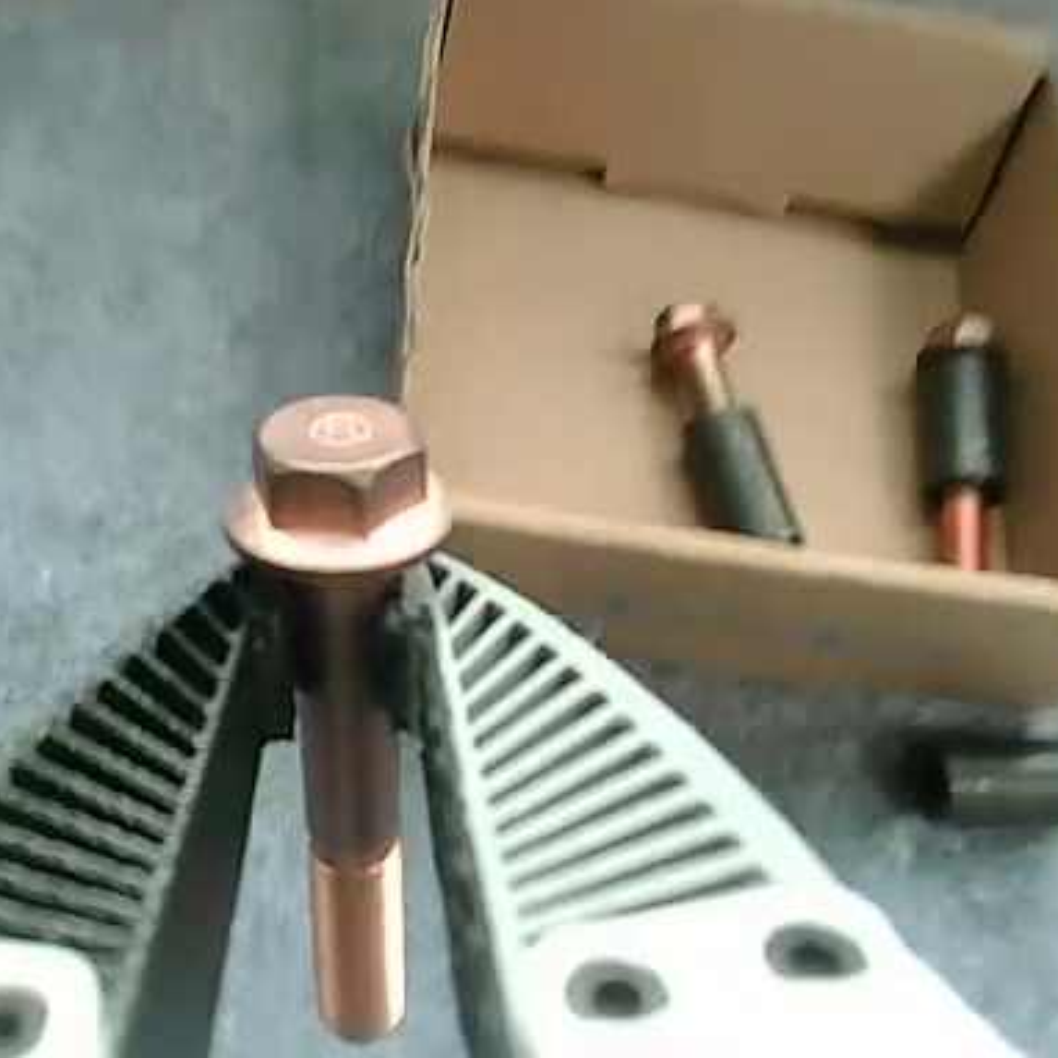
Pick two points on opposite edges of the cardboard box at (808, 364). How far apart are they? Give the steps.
True size ~ 16.1 cm
Edge pixels: (773, 674), (850, 2)
Size in pixels = sqrt((850 - 773)**2 + (674 - 2)**2) = 676 px
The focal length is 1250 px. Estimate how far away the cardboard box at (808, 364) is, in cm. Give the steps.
Depth = focal length * true size / size in pixels = 1250 * 16.1 / 676 = 29.8 cm
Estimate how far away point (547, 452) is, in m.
0.289
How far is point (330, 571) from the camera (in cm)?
10.7
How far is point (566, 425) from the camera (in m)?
0.294
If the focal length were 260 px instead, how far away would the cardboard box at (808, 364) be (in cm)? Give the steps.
Depth = focal length * true size / size in pixels = 260 * 16.1 / 676 = 6.2 cm
